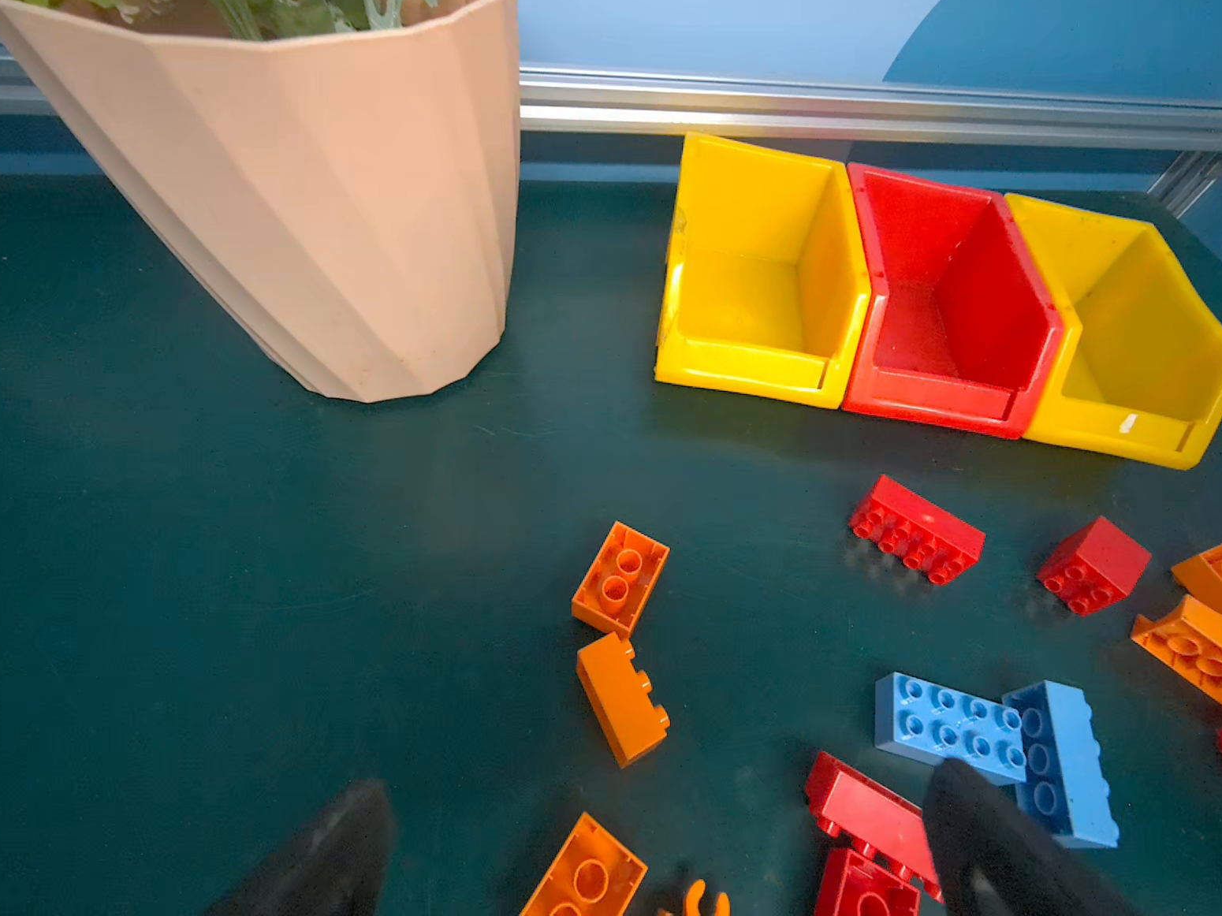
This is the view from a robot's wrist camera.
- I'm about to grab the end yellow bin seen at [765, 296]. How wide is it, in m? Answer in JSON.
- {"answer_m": 0.121}
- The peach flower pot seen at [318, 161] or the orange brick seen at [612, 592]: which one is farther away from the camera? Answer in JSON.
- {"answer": "orange brick"}
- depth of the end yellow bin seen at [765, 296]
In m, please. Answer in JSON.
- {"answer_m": 0.412}
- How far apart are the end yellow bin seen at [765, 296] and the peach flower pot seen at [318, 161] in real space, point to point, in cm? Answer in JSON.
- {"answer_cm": 30.7}
